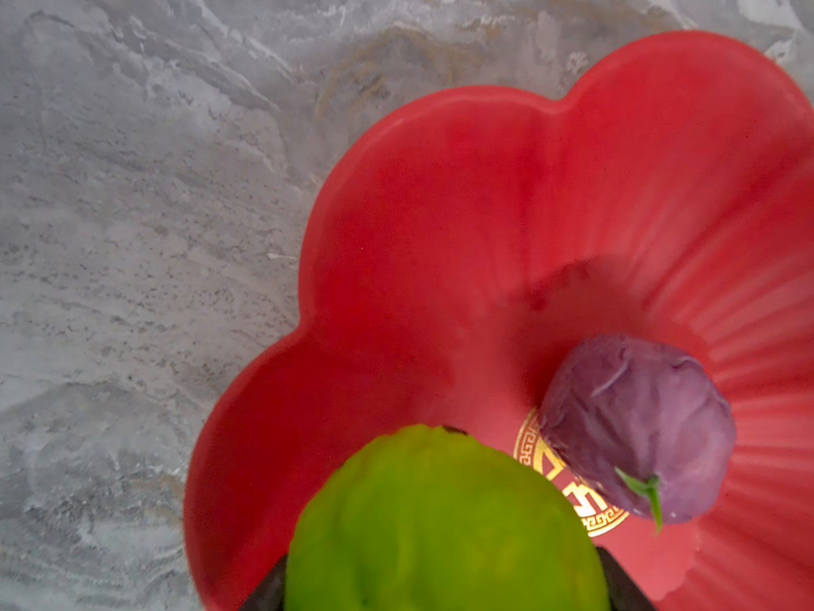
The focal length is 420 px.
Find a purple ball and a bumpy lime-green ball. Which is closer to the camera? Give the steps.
Purple ball: at (635, 418), depth ≈ 11.8 cm
Bumpy lime-green ball: at (447, 590), depth ≈ 6.3 cm
Depths: 6.3 < 11.8
Closer to the camera: bumpy lime-green ball
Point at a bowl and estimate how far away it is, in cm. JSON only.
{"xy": [660, 207], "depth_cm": 14.9}
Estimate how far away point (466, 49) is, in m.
0.158
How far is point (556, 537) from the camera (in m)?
0.070
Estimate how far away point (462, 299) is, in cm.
15.1
